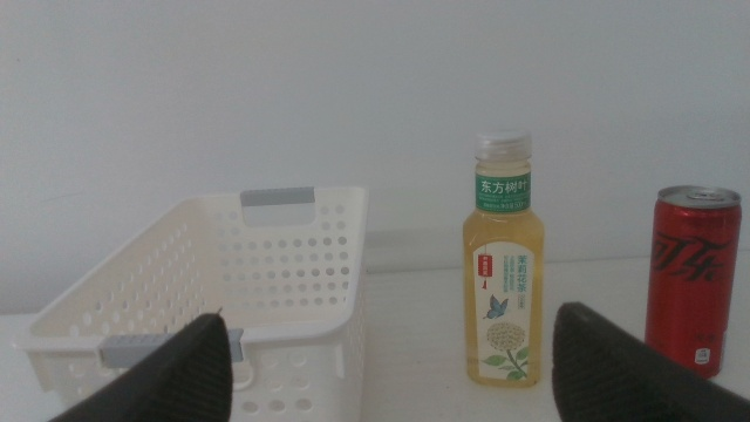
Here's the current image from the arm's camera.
Which way is the can, left or right of the gripper jaws?
Right
If I'm looking through this camera, how far away is the tea bottle? Round it. Say it as you would aloud.
Thirty-nine centimetres
How far to the side of the end effector does the tea bottle lie? Round it. Say it as you would aloud.
Nine centimetres right
How far in front of the end effector tip, along its axis, is the can? Round it. Say it as you would aloud.
Twenty-three centimetres
